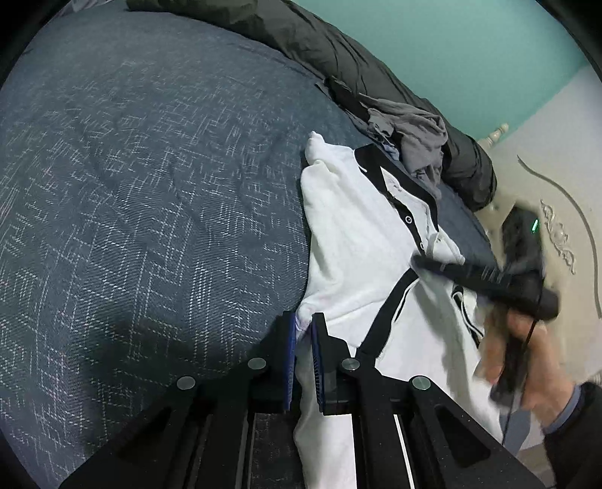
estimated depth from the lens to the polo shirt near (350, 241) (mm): 193
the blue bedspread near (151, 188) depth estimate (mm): 114
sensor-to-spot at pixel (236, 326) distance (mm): 114
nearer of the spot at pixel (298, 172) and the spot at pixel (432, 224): spot at pixel (298, 172)
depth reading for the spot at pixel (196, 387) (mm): 66
